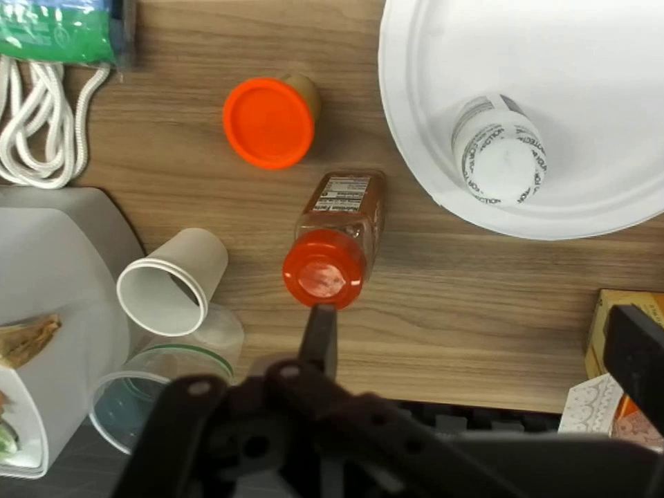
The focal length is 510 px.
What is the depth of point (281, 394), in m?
0.108
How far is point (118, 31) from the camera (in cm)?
29.3
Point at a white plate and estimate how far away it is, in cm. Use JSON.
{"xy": [644, 81], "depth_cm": 29.5}
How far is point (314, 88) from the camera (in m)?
0.315
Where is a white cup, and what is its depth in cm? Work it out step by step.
Pixel: (189, 260)
Edge pixels: (130, 317), (227, 255)
Span in pixels = √((227 − 130)² + (317 − 255)²) = 115 px
Real span ≈ 8.0 cm
Depth = focal length × real span / span in pixels = 510 × 8.0 / 115 = 35.5 cm
